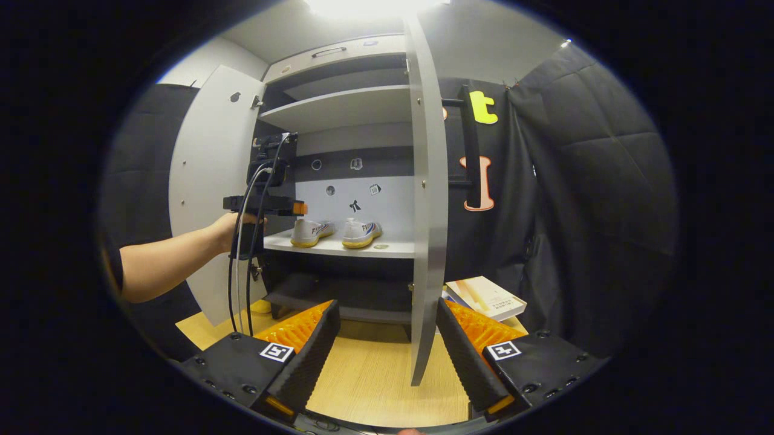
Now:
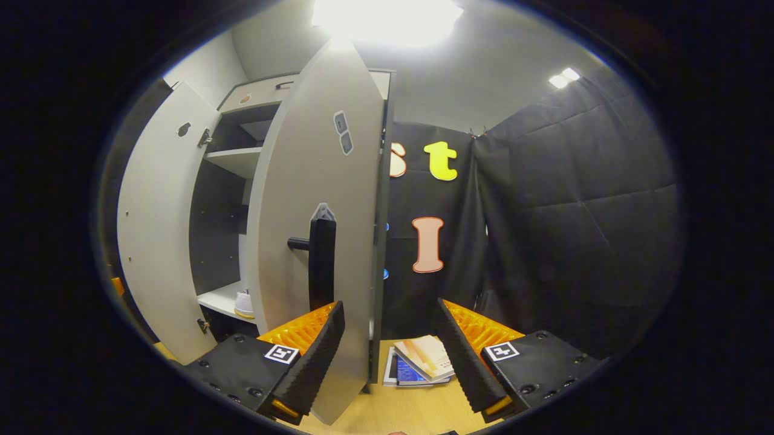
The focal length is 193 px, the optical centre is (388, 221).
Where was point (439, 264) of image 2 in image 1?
[490, 203]
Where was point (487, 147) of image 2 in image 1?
[521, 95]
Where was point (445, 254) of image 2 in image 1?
[495, 191]
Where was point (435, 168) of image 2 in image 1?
[476, 113]
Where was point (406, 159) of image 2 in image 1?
[446, 107]
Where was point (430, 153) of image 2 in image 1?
[469, 101]
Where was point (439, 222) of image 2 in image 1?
[486, 161]
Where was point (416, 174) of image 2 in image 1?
[459, 119]
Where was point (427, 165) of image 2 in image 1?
[468, 111]
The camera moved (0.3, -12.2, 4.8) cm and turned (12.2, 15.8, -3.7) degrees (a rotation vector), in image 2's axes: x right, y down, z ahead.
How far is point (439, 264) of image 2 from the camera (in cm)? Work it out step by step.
Match in image 1: (490, 203)
Lens distortion: too large to triangulate
Depth by eye ≈ 95.3 cm
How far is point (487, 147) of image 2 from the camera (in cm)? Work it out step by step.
Match in image 1: (521, 95)
Lens distortion: too large to triangulate
Depth by eye ≈ 91.2 cm
